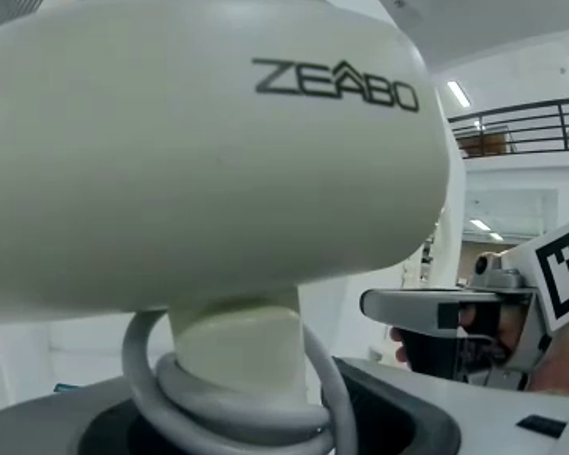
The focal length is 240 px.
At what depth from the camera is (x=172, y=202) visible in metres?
0.044

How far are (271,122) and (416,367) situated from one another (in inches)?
9.28

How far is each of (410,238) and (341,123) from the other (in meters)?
0.046

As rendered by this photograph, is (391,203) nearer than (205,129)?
No

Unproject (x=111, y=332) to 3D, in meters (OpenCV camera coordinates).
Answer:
(-0.449, 0.271, 0.492)

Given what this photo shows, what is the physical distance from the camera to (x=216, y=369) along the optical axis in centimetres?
6.3

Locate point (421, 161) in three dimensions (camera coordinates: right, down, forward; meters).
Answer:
(0.041, -0.020, 0.066)

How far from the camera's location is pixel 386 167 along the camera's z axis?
2.38 inches

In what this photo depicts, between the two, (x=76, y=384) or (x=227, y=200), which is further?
(x=76, y=384)

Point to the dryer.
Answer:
(159, 166)

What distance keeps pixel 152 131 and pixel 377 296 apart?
18.7cm

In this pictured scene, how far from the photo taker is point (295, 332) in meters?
0.073

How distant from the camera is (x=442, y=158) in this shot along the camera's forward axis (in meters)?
0.072

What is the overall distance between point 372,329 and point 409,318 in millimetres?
1089

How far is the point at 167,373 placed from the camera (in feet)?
0.209

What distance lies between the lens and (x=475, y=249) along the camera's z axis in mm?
5323

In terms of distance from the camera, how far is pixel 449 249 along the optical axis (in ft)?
5.570

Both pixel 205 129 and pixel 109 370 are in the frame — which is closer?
pixel 205 129
